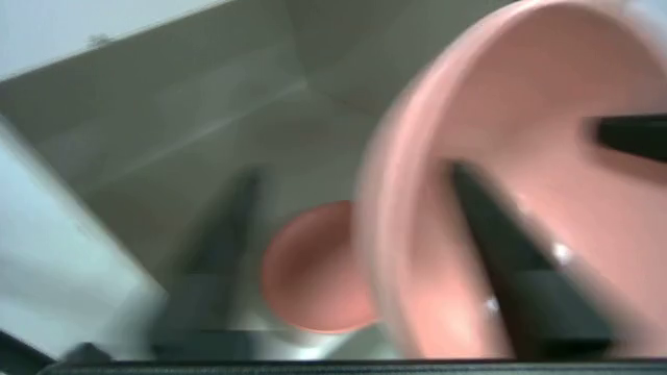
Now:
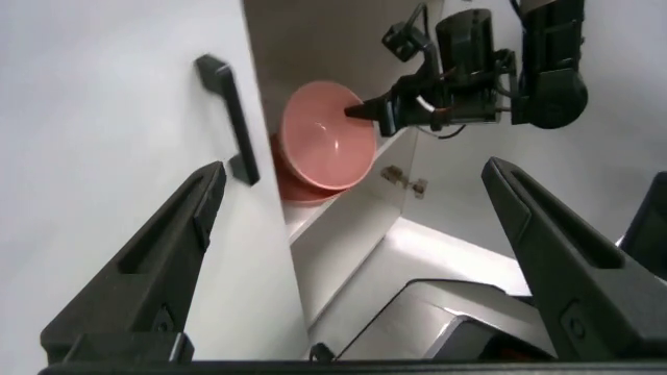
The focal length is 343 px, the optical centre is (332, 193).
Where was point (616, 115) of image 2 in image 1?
out of view
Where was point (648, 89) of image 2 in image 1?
out of view
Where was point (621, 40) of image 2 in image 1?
out of view
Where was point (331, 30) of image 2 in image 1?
[396, 77]
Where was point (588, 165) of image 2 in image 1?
out of view
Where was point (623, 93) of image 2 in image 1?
out of view
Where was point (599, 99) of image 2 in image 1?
out of view
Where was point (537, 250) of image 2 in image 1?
on the gripper
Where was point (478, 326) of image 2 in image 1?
out of view
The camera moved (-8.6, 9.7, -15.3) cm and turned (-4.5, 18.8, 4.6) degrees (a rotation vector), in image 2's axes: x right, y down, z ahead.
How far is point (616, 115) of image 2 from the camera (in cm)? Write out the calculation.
Same point in image 1: out of view, so can't triangulate
Estimated depth ~ 48.8 cm
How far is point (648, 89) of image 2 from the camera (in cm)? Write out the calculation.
Same point in image 1: out of view, so can't triangulate
Estimated depth ~ 45.1 cm
